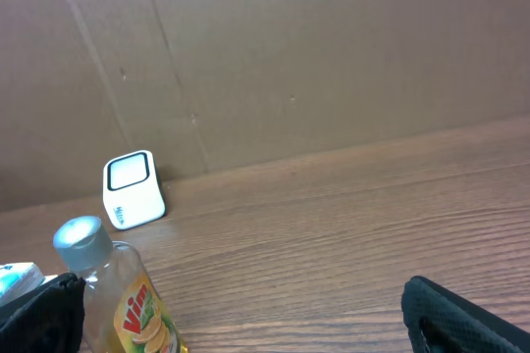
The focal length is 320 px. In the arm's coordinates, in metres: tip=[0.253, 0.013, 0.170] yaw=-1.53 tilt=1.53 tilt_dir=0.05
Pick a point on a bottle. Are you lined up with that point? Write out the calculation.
Bottle: pixel (129, 324)
Where the gripper would land if it went straight down: below the picture
Gap right in the picture ≈ -0.111 m
Gap up in the picture ≈ 0.080 m
Picture right, in the arm's axes = (cos(yaw), sin(yaw)) = (cos(-1.53), sin(-1.53)) = (0.041, -0.999)
Picture up, in the arm's axes = (-sin(yaw), cos(yaw)) = (0.999, 0.041)
Move = gap right × picture right + gap up × picture up = -0.111 × (0.041, -0.999) + 0.080 × (0.999, 0.041) = (0.075, 0.114) m
New position = tip + move = (0.253, 0.013) + (0.075, 0.114) = (0.328, 0.127) m
Distance to move = √(0.075² + 0.114²) = 0.136 m
Lined up (within 0.02 m)? 0.136 ≥ 0.02, so no
